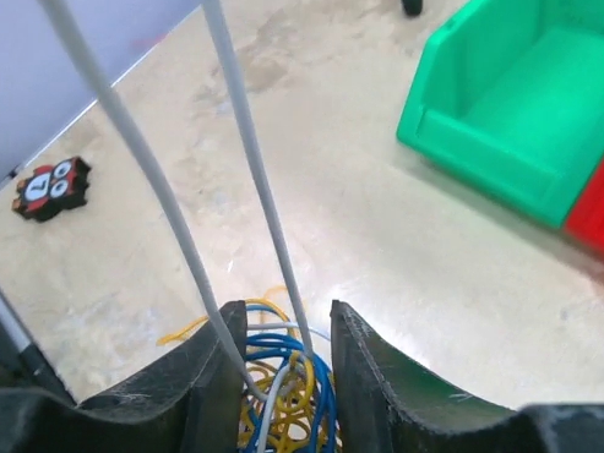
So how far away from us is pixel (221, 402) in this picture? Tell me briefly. Relative to the camera, pixel (221, 402) sits at a depth of 93 mm.
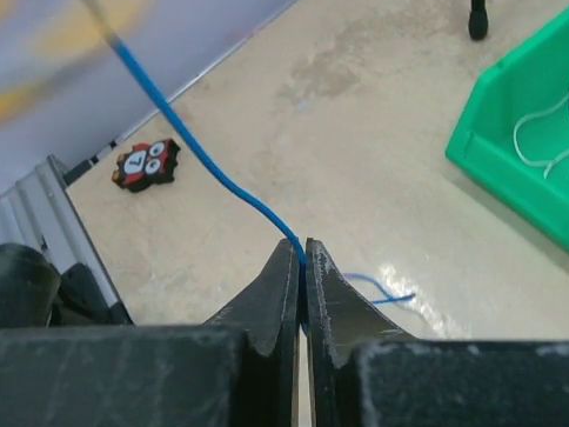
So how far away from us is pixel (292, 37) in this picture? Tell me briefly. Relative to the camera, pixel (292, 37) sits at a depth of 548 mm.
